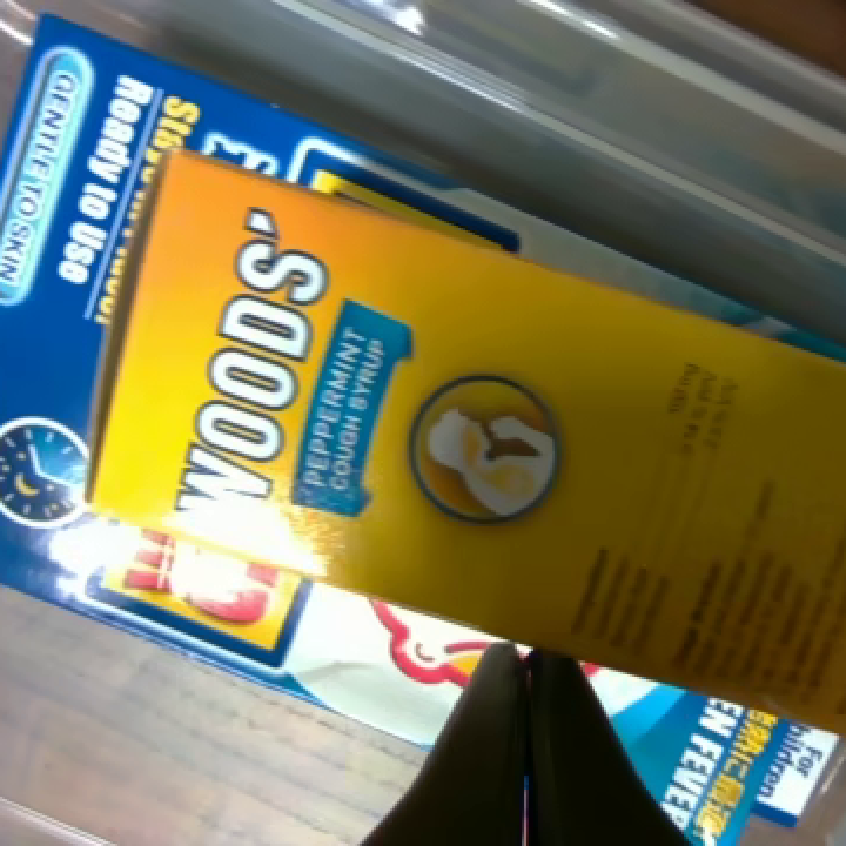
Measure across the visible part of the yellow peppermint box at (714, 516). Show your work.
Real size: about 3.8 cm
Opposite edges: (665, 681), (768, 341)
Size in the image = sqrt((768 - 665)^2 + (681 - 341)^2) = 355 px
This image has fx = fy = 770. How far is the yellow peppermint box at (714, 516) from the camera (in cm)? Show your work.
Depth = focal length * real size / size in the image = 770 * 3.8 / 355 = 8.2 cm
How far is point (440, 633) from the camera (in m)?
0.14
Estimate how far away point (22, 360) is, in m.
0.13
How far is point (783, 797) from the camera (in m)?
0.15
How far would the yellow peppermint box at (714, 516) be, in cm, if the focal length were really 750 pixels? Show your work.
Depth = focal length * real size / size in the image = 750 * 3.8 / 355 = 8.0 cm
